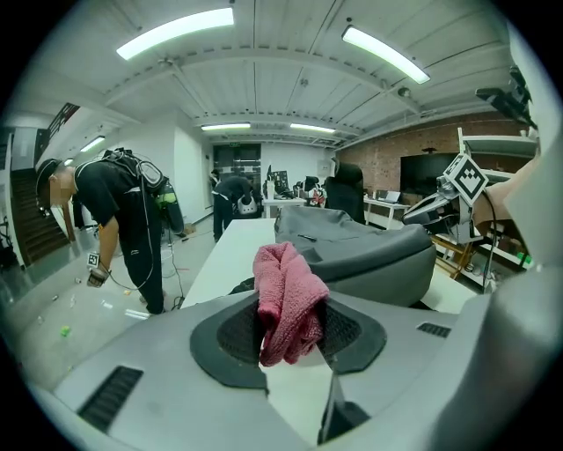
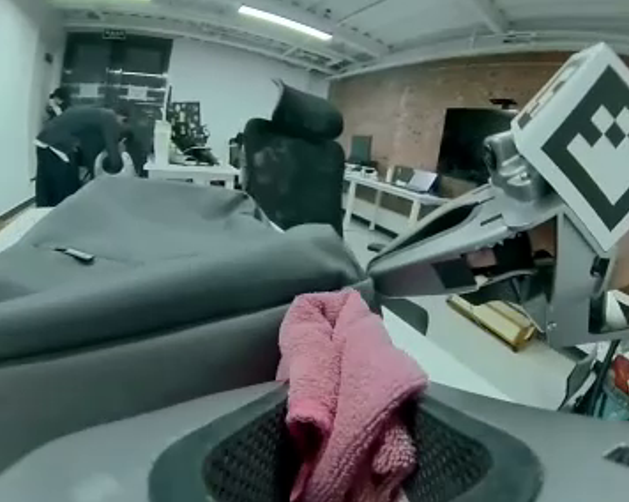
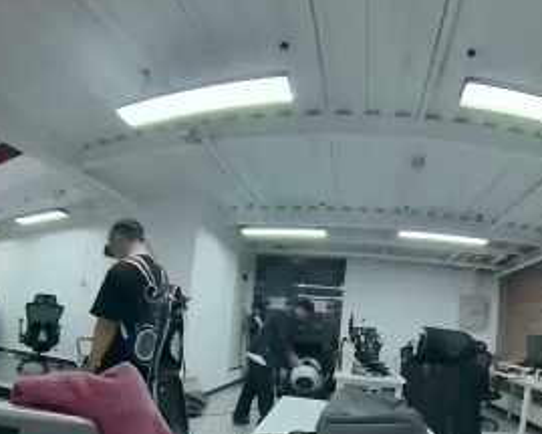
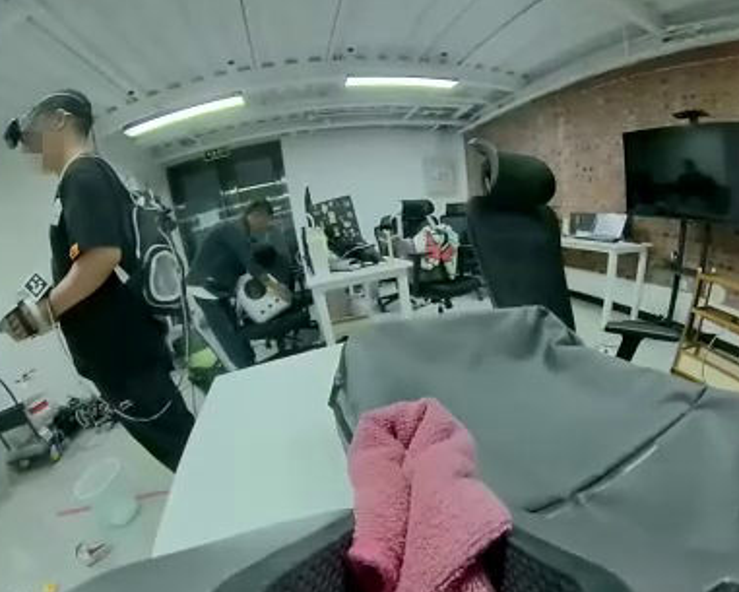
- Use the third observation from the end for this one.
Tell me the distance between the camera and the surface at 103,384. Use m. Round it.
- Roughly 0.1 m.
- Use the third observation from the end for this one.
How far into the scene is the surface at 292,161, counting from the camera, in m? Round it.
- Maybe 0.8 m.
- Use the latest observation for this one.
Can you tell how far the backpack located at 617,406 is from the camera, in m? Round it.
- Approximately 0.2 m.
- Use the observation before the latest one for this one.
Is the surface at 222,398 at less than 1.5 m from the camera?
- no
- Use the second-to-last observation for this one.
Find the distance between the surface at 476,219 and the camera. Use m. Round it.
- 4.0 m or so.
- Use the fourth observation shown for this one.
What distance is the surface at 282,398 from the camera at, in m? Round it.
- I'd say 0.4 m.
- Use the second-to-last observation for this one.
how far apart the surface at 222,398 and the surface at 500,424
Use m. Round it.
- roughly 4.1 m
